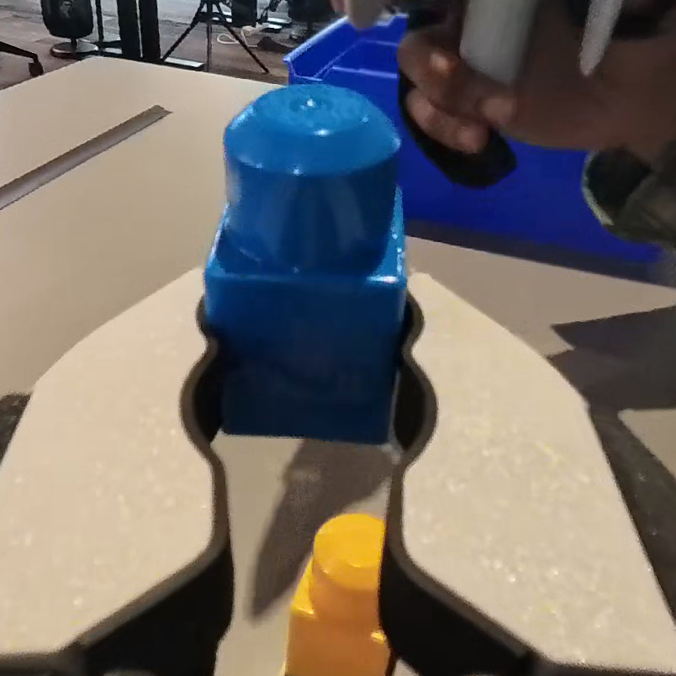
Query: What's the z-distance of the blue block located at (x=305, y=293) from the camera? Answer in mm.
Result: 103
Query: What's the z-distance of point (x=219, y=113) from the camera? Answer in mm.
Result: 669
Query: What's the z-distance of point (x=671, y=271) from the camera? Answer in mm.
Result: 470
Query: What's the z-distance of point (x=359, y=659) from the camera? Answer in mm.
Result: 202
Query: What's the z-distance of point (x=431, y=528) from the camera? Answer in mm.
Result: 76
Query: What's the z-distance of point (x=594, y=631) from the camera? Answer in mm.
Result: 67
